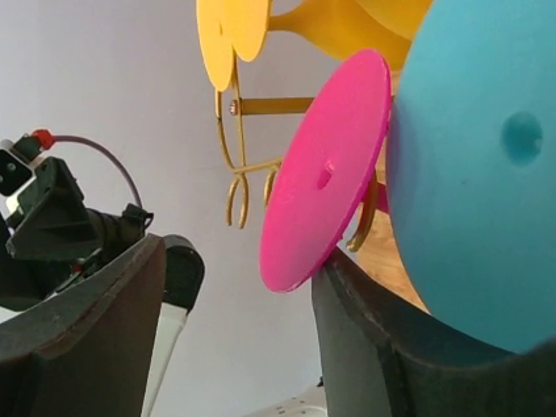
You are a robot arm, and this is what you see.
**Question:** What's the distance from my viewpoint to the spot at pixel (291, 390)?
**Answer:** Approximately 38.8 in.

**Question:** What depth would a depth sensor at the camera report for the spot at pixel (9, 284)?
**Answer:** Approximately 16.1 in.

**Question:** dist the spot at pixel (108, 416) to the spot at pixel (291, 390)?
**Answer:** Approximately 37.0 in.

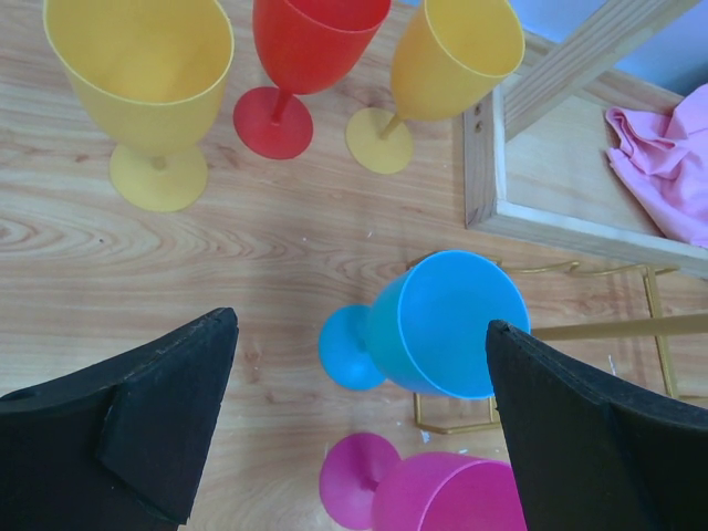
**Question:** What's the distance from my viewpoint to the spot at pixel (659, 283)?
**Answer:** Approximately 21.7 in.

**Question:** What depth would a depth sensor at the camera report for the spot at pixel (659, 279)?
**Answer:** Approximately 21.8 in.

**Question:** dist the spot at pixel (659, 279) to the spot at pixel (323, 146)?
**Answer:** Approximately 18.3 in.

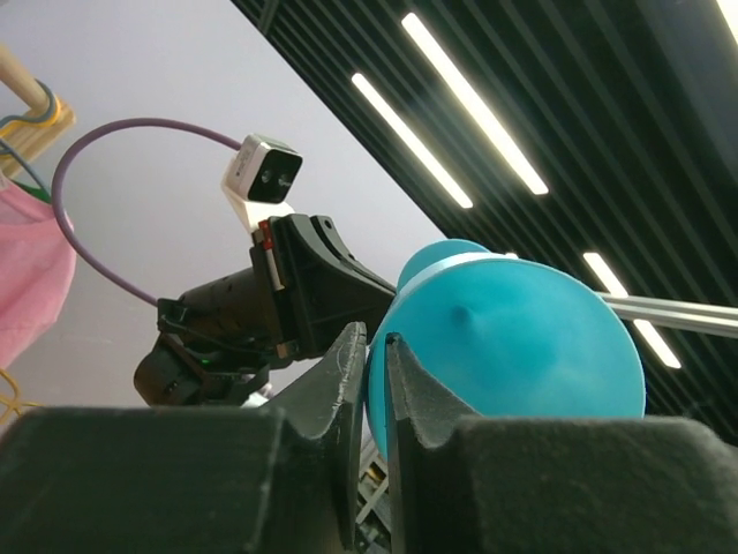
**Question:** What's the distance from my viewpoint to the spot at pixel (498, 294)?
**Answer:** Approximately 5.8 in.

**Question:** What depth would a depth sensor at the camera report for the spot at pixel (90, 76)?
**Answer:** Approximately 29.2 in.

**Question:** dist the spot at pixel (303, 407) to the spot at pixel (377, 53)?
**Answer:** Approximately 113.9 in.

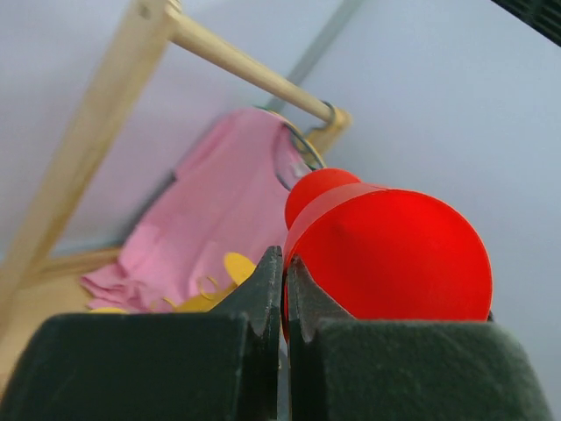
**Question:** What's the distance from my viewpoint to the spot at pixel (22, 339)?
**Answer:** Approximately 21.8 in.

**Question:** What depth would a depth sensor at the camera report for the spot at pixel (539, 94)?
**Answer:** Approximately 25.6 in.

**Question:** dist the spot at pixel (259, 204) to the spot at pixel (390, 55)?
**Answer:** Approximately 17.6 in.

